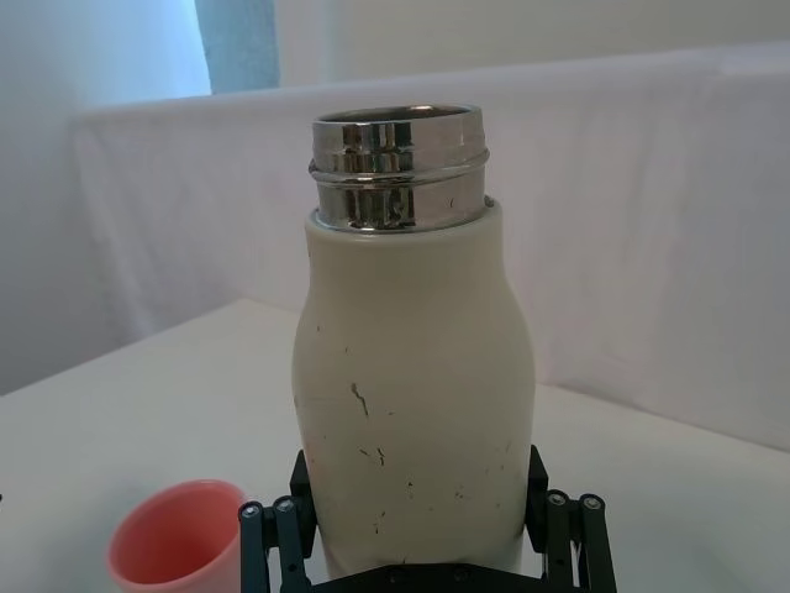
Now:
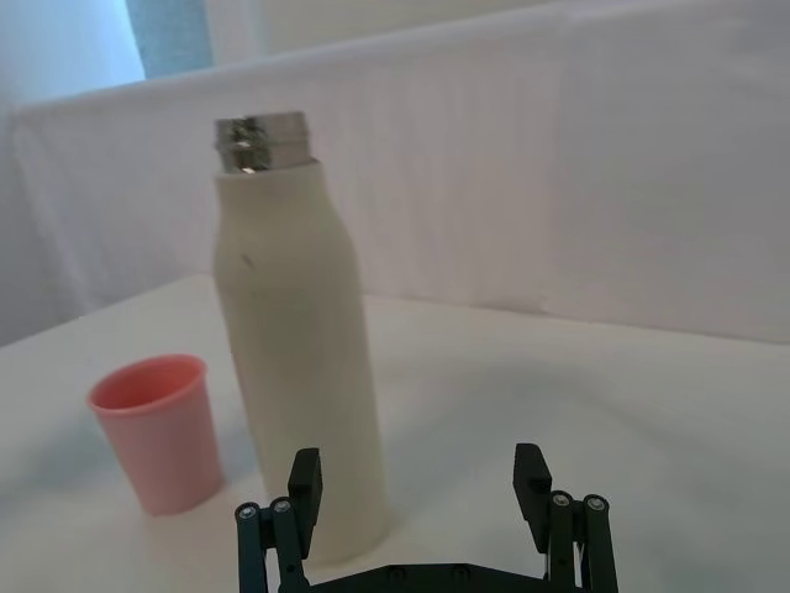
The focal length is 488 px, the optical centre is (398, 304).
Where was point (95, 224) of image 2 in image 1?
[148, 236]
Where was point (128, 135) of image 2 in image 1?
[186, 152]
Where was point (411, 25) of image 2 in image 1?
[506, 56]
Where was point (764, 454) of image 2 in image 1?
out of view
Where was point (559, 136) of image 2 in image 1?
[687, 215]
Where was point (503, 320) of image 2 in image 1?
[587, 412]
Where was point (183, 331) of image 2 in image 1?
[227, 380]
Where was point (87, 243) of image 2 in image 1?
[139, 254]
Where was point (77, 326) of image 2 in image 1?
[120, 357]
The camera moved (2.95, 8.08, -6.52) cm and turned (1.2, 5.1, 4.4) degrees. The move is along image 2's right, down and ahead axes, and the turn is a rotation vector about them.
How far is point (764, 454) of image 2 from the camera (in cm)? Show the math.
Match in image 1: out of view, so can't triangulate
Depth ≈ 30.1 cm
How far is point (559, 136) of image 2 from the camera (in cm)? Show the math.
Match in image 1: (687, 215)
Lens distortion: small
Without the rotation = (687, 215) rotated by (-1.2, -5.1, -4.4) degrees = (623, 210)
Parallax in y = 210 − 136 = 74 px
Pixels from centre = 210 − 304 = -94 px
Depth = (focal length × move down − pixels from centre × move ahead) / parallax = (488 × 8.08 − (-94) × (-6.52)) / 74 = (3943.04 − 612.88) / 74 = 3330.16 / 74 = 45.0 cm
